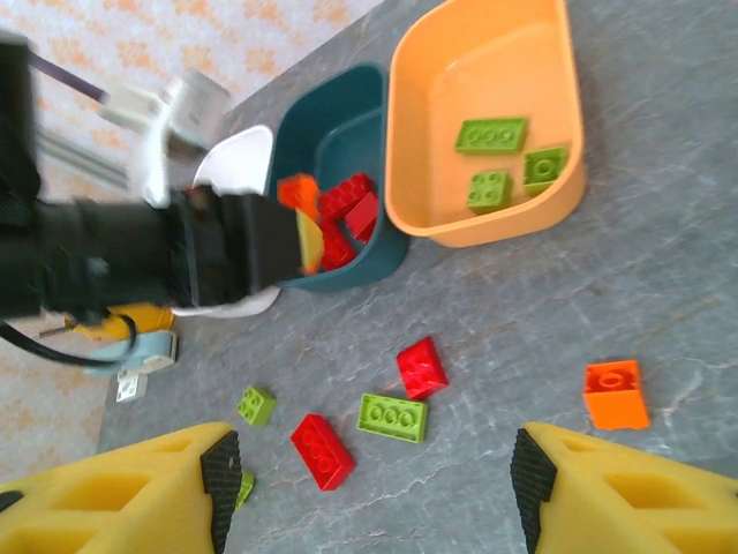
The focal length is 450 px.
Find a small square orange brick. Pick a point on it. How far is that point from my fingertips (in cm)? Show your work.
Where the fingertips would meet: at (375, 442), depth ≈ 9.3 cm
Small square orange brick: at (615, 394), depth ≈ 27.6 cm
Forward = object depth - fingertip depth = 27.6 - 9.3 = 18.3 cm
Right of the fingertips ≈ 14.9 cm
Down from the fingertips ≈ 3.9 cm
Distance = sqrt(forward^2 + right^2 + down^2) = sqrt(18.3^2 + 14.9^2 + 3.9^2) = 23.9 cm
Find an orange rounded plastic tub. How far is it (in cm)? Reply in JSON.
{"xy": [461, 69], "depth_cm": 47.3}
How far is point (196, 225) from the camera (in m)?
0.220
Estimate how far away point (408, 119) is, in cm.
44.5
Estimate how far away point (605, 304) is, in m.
0.324
